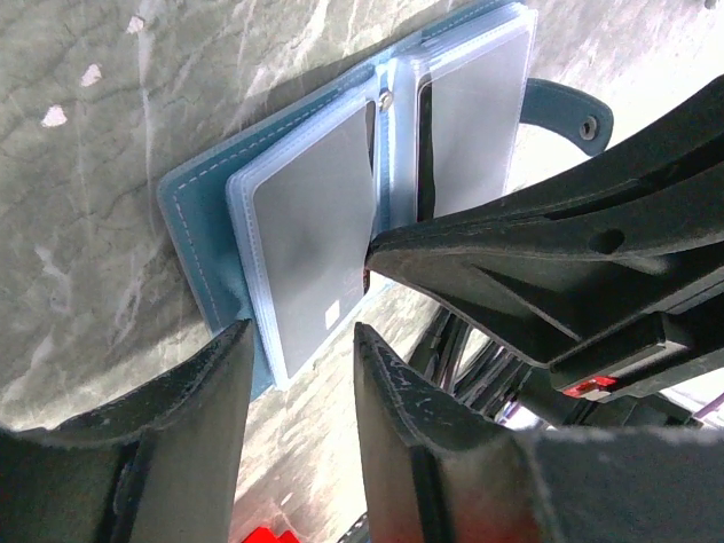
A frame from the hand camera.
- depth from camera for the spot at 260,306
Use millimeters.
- Roughly 145 mm.
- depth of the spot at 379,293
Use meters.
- 0.220 m from the camera.
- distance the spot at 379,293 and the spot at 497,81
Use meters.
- Straight line: 0.096 m.
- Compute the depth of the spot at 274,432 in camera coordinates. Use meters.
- The depth is 0.216 m.
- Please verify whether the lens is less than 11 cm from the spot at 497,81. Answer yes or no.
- No
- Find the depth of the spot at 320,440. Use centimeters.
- It's roughly 25.6 cm from the lens.
